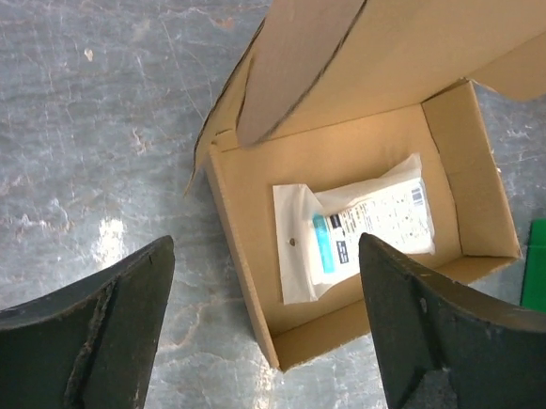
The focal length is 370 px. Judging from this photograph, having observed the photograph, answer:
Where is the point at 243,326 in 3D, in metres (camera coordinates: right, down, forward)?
(-0.027, 0.112, 0.339)

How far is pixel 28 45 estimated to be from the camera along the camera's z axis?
0.300 metres

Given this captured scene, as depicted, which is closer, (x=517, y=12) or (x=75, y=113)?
(x=517, y=12)

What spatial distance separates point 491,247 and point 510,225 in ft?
0.111

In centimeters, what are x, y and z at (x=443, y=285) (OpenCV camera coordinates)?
(4.4, 2.1, 9.5)

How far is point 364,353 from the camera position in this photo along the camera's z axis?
14.66 inches

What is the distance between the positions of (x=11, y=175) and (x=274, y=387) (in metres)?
0.292

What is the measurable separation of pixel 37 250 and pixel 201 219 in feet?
0.440

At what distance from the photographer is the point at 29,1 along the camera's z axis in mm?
302

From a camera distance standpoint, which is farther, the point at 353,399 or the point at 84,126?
the point at 353,399

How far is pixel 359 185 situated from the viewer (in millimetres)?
354

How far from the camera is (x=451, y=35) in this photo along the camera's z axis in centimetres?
21.7

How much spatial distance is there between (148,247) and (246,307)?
21.6 cm

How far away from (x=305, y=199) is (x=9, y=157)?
0.252 metres

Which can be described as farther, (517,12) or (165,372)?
(165,372)

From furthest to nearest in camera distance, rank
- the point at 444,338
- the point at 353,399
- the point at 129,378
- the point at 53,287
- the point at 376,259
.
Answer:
the point at 353,399, the point at 53,287, the point at 376,259, the point at 129,378, the point at 444,338

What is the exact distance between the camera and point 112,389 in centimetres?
9.2

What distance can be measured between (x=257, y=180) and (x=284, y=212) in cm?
3.9

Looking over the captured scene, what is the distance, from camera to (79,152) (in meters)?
0.307

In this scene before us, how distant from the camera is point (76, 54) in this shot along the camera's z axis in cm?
31.0

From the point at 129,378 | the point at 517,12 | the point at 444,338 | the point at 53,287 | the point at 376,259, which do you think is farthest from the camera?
the point at 53,287

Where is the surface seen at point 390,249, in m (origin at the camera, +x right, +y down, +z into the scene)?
(0.041, 0.016, 0.129)

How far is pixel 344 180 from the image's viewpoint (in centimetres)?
37.5
